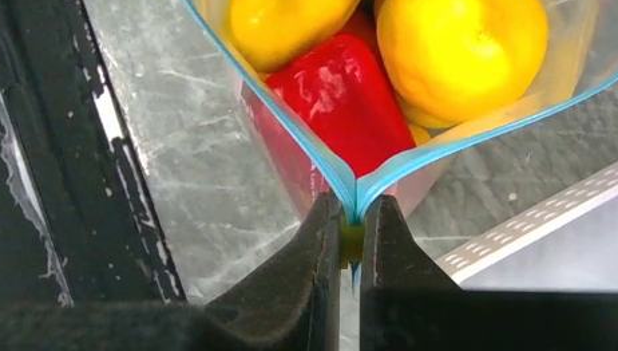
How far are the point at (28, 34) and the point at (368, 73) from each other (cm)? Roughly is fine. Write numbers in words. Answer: twenty-five centimetres
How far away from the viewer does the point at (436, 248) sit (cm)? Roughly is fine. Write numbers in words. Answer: thirty-eight centimetres
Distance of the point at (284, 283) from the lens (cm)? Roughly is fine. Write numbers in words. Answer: nine centimetres
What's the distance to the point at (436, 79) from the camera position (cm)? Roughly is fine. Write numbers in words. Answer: twenty-three centimetres
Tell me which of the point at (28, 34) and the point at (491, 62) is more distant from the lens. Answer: the point at (28, 34)
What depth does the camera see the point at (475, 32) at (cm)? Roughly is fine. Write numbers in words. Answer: twenty-two centimetres
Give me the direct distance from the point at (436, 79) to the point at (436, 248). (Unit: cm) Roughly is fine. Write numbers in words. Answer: eighteen centimetres
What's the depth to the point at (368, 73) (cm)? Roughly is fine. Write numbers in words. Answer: twenty-five centimetres
